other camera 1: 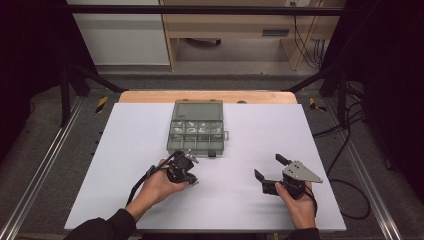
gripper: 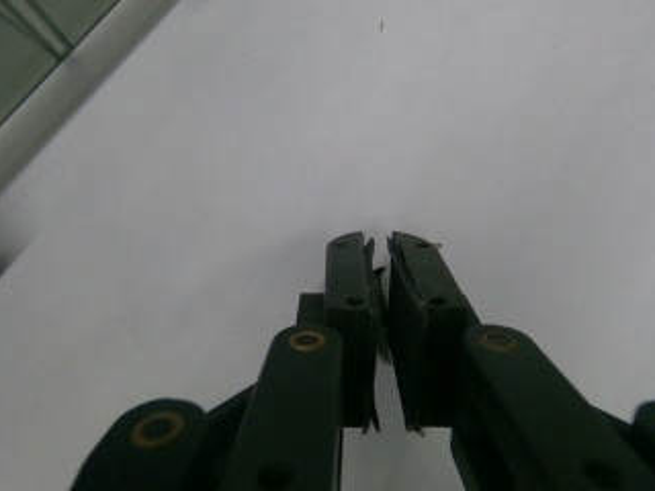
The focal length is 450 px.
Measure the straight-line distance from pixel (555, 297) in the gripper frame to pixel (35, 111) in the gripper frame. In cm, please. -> 14.1 cm
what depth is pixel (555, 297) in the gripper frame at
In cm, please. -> 11.5 cm
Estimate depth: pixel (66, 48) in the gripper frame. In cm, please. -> 11.1 cm
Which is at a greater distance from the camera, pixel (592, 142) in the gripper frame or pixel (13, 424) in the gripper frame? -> Pixel (592, 142) in the gripper frame
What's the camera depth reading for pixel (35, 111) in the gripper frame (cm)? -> 11.2 cm
